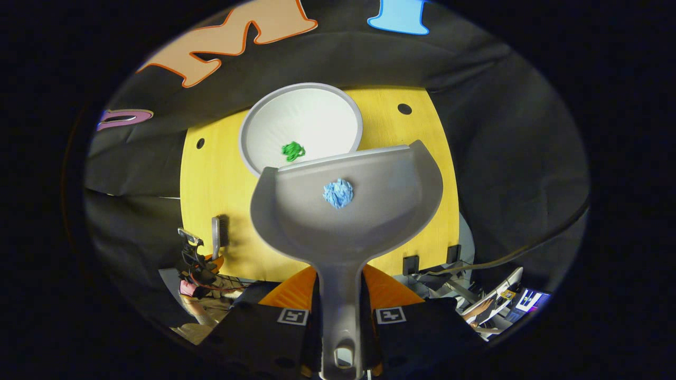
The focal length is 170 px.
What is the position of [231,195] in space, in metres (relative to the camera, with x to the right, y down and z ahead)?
(-0.359, 0.005, 0.484)

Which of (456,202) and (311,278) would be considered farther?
(456,202)

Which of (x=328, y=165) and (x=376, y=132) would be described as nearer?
(x=328, y=165)

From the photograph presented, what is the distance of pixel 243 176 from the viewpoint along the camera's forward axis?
47.7cm

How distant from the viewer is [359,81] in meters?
0.397

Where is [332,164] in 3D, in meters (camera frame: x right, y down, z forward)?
(-0.008, -0.040, 0.197)

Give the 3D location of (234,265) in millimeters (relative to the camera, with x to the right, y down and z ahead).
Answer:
(-401, 310, 506)

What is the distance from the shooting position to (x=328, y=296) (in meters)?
0.096

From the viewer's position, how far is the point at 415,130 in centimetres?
46.3

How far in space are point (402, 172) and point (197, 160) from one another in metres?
0.671

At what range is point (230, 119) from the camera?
1.473ft

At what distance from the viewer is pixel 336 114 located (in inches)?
11.67

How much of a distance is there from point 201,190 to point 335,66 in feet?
2.071

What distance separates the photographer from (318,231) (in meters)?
0.166

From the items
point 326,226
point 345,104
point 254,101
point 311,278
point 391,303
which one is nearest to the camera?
point 391,303

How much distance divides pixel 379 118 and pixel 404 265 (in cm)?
53.5

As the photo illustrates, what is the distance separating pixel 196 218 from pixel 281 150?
0.514m

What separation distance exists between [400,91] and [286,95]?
0.417m

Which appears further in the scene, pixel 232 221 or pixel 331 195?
pixel 232 221

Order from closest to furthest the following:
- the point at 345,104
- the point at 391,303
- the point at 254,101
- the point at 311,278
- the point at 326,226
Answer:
1. the point at 391,303
2. the point at 311,278
3. the point at 326,226
4. the point at 345,104
5. the point at 254,101

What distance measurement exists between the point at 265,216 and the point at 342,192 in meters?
0.088

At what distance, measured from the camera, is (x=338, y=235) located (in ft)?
0.525

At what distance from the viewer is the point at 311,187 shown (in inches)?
7.56
